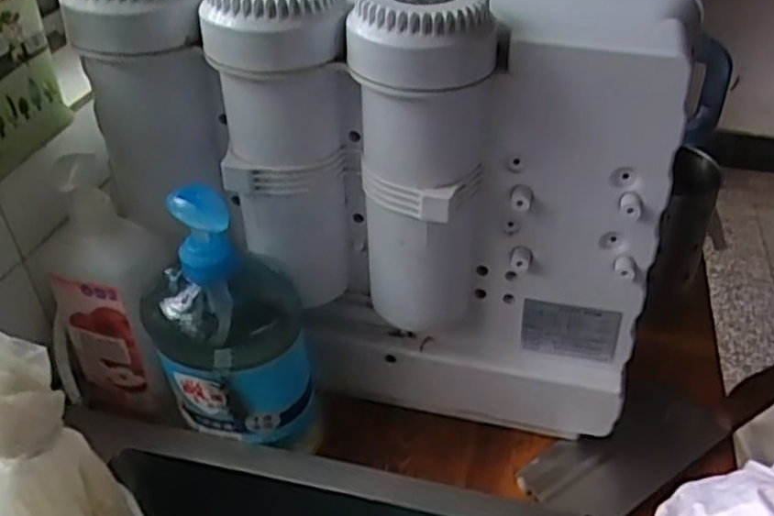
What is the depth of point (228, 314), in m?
0.49
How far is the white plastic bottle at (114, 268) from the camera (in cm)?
56.2
